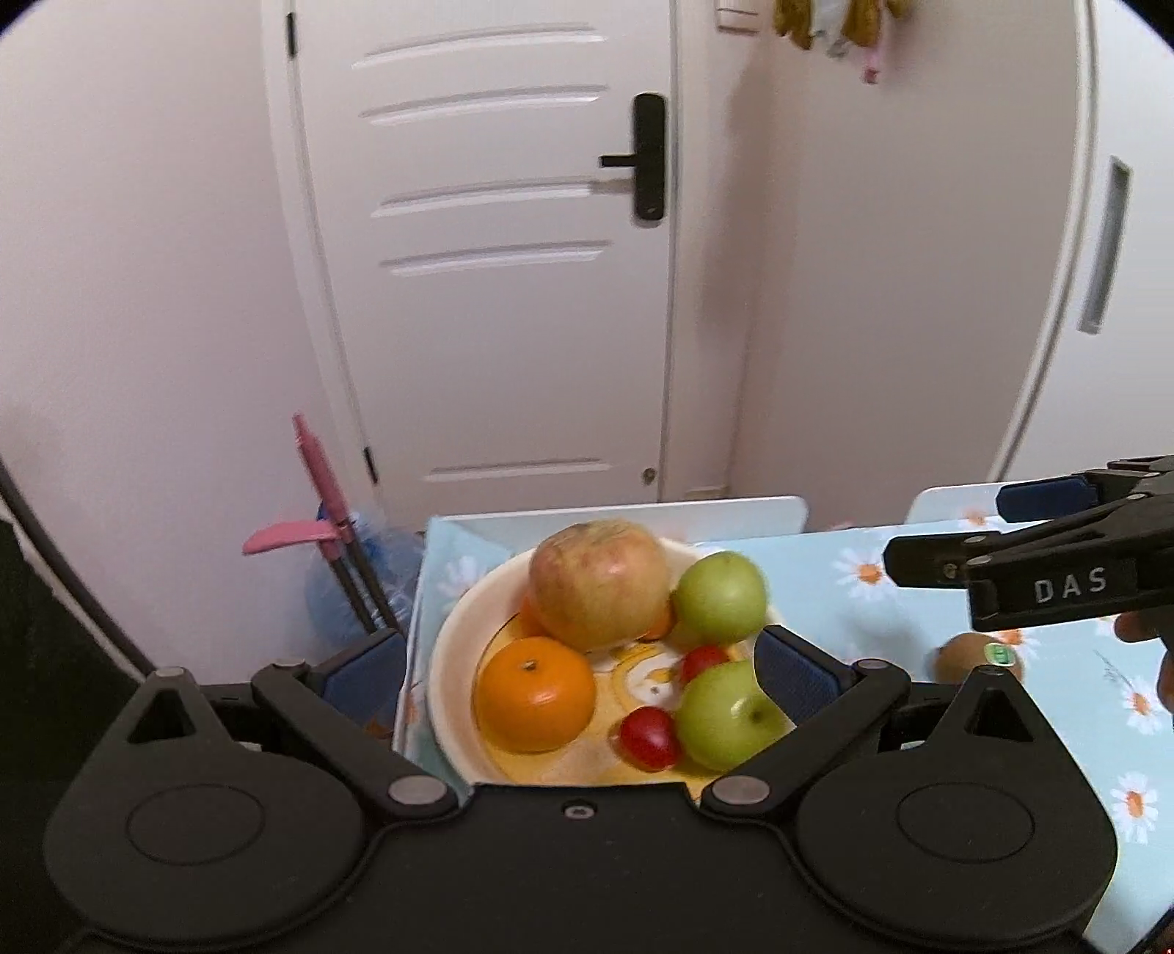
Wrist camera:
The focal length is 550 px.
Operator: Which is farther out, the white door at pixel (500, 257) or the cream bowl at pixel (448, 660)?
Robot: the white door
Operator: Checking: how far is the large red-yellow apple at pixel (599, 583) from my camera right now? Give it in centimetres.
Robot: 25.2 centimetres
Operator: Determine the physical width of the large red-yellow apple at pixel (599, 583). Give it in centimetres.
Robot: 7.1 centimetres
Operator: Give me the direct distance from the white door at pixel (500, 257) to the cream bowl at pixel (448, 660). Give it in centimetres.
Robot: 98.6 centimetres
